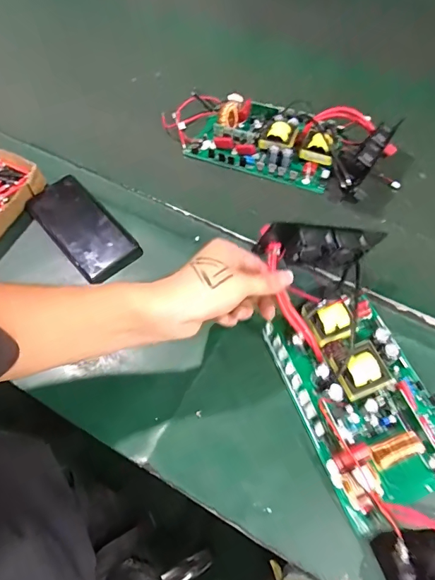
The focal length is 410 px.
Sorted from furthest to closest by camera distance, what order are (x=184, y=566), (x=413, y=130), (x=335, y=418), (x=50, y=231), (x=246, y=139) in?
(x=184, y=566) > (x=413, y=130) > (x=246, y=139) > (x=50, y=231) > (x=335, y=418)

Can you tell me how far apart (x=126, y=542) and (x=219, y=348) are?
0.239 meters

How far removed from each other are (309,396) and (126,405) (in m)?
0.189

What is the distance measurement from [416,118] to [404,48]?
4.72 inches

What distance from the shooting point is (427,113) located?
0.733 m

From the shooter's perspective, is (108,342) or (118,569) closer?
(108,342)

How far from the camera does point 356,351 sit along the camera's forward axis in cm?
41.0

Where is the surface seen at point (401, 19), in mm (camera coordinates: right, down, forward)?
(296, -436, 654)

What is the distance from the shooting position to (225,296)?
0.355m

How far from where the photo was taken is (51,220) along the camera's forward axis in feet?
1.754

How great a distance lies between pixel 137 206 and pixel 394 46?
51.7cm

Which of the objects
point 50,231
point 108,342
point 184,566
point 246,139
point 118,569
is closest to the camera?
point 108,342

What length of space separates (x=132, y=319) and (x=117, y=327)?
0.046 ft

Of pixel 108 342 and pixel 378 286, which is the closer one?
pixel 108 342

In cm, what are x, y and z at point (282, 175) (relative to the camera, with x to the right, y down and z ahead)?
(9.1, -16.1, 56.9)

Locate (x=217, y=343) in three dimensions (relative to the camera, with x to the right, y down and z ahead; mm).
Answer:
(0, 59, 448)

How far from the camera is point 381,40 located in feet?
2.238

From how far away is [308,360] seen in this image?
435 millimetres

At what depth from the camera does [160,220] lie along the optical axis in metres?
0.550

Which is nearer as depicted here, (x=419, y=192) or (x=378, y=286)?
(x=378, y=286)

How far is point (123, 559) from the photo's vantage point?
0.430 metres

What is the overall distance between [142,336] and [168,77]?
5.845ft

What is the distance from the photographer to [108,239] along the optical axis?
500 millimetres
